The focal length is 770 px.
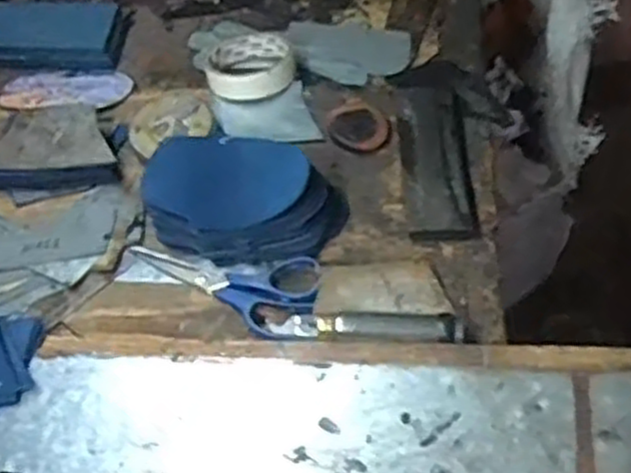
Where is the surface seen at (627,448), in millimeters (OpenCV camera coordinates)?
(200, 136, 492)

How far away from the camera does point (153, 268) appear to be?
0.645m

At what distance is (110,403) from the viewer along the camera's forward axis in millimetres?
561

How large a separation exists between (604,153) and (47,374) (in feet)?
4.386

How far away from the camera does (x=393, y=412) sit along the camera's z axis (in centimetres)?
52.9

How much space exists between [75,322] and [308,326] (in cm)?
20.1

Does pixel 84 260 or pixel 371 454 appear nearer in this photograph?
pixel 371 454

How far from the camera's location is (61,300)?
0.639 metres

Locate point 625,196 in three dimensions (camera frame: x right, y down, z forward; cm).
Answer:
(63.8, -8.3, 159.3)

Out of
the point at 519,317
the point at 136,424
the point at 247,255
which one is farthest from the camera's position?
the point at 519,317

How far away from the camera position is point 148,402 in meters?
0.558

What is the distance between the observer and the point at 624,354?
0.526 metres

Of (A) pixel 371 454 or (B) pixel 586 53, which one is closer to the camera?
(A) pixel 371 454

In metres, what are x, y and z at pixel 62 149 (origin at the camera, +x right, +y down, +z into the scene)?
(-0.219, -0.076, 0.671)

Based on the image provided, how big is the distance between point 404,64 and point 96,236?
334mm

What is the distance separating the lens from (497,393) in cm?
52.2

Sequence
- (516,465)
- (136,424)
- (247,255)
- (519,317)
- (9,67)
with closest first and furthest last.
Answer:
(516,465) → (136,424) → (247,255) → (9,67) → (519,317)

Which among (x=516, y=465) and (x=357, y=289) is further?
(x=357, y=289)

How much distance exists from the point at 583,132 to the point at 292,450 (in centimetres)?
64.3

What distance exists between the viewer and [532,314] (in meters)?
1.461

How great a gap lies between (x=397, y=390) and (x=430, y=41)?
1.253ft

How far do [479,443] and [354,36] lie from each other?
1.460 ft

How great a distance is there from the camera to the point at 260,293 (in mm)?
608
